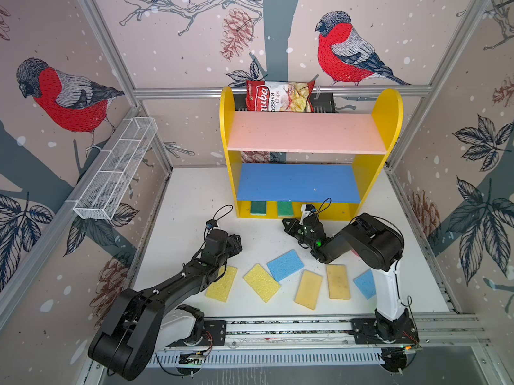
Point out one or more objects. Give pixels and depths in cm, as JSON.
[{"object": "orange yellow sponge tilted", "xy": [307, 295], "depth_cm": 81.6}, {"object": "black wire basket", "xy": [320, 102], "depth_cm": 92.8}, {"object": "tan sponge upright", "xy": [337, 284], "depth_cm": 83.7}, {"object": "red cassava chips bag", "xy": [262, 96], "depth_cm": 87.6}]
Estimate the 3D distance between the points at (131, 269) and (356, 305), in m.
0.87
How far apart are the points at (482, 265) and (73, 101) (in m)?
1.36
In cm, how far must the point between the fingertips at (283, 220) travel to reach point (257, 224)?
11.4
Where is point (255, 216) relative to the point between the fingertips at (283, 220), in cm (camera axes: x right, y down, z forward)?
-12.0, -1.6, 2.5
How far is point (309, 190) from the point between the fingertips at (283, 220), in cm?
17.3
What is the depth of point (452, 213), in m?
0.86
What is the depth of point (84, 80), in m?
0.72
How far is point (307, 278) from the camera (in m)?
0.86
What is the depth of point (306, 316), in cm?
79.4
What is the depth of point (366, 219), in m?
0.61
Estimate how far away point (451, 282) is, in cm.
88.0
